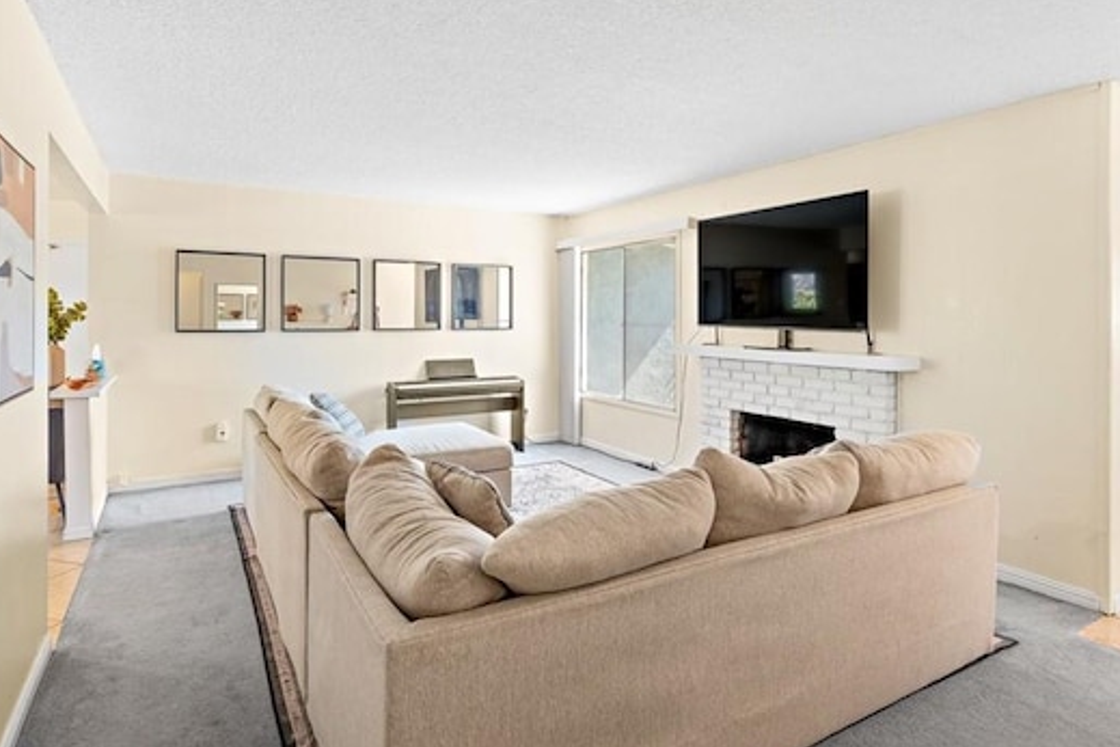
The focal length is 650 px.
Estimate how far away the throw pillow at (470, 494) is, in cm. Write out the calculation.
Endpoints: (426, 469), (514, 521)
True size ~ 28.9 cm
Size in pixels = sqrt((514 - 426)**2 + (521 - 469)**2) = 102 px
Distance from the camera = focal length * true size / size in pixels = 650 * 28.9 / 102 = 184.2 cm
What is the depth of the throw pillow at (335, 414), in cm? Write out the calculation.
Endpoints: (313, 392), (362, 437)
True size ~ 40.5 cm
Size in pixels = sqrt((362 - 313)**2 + (437 - 392)**2) = 67 px
Distance from the camera = focal length * true size / size in pixels = 650 * 40.5 / 67 = 392.9 cm
